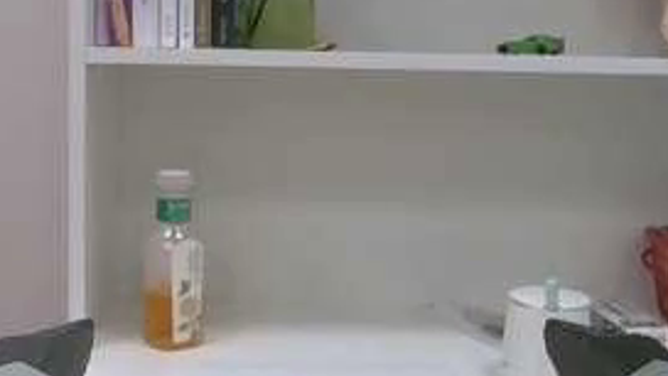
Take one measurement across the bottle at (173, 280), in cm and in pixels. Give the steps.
Physical size ≈ 20.3 cm
Edge pixels: (173, 170), (173, 347)
Size in pixels = 347 − 170 = 177 px
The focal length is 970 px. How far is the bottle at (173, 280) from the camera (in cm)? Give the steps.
Depth = focal length × physical size / size in pixels = 970 × 20.3 / 177 = 111.2 cm
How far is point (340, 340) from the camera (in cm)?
117.5
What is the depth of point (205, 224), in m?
1.334
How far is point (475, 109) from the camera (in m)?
1.327
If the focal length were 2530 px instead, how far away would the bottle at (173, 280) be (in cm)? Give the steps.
Depth = focal length × physical size / size in pixels = 2530 × 20.3 / 177 = 290.2 cm
